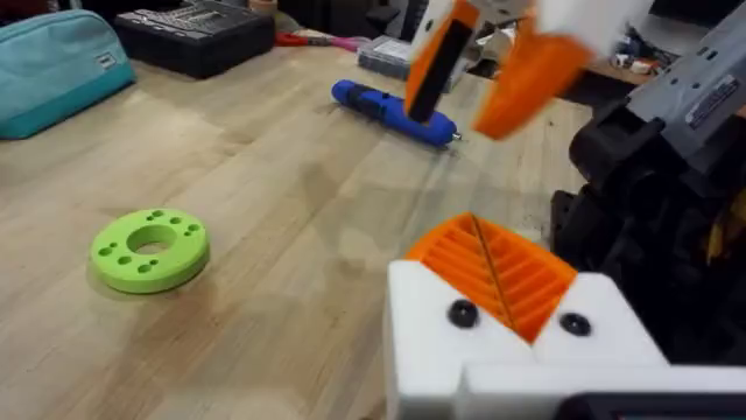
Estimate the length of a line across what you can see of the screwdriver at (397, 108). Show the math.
Real size ≈ 4.7 cm
Endpoints: (391, 127), (402, 98)
Apparent size = sqrt((402 - 391)^2 + (127 - 98)^2) = 31 px
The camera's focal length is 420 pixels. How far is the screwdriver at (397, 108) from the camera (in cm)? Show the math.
Distance from the camera = focal length * real size / apparent size = 420 * 4.7 / 31 = 63.7 cm
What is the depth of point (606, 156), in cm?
35.5
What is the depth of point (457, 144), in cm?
63.5
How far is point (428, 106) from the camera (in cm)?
29.9
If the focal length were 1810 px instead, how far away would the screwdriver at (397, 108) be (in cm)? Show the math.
Distance from the camera = focal length * real size / apparent size = 1810 * 4.7 / 31 = 274.4 cm
